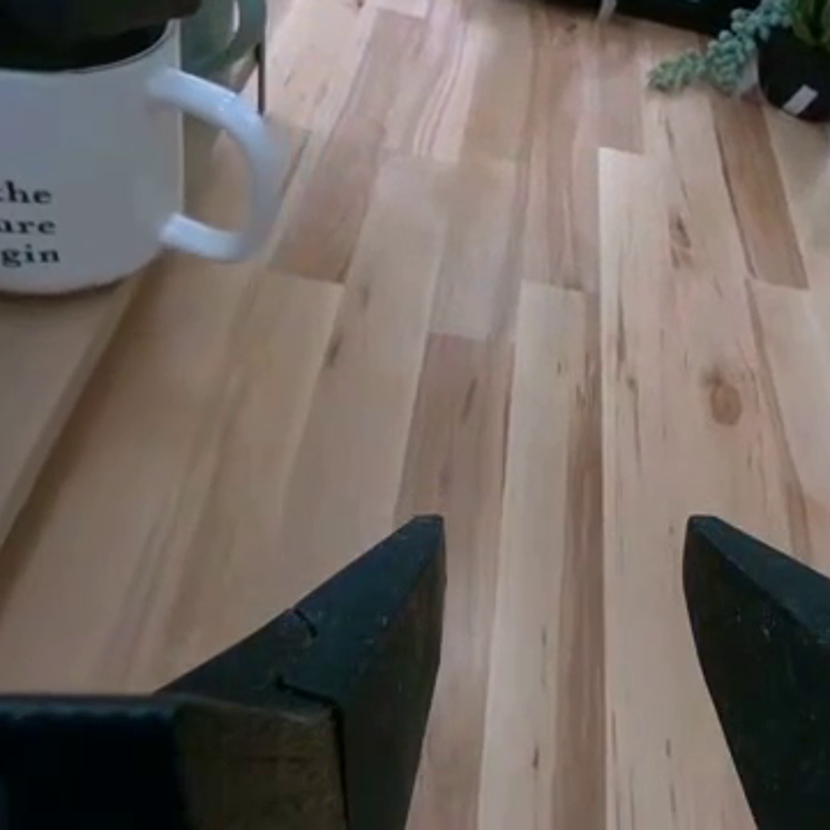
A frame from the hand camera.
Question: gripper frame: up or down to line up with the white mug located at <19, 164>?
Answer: Move up.

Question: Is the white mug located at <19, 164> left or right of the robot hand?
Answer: From what I can see, left.

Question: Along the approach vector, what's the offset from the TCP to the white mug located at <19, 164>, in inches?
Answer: Roughly 5.2 in ahead of the tips.

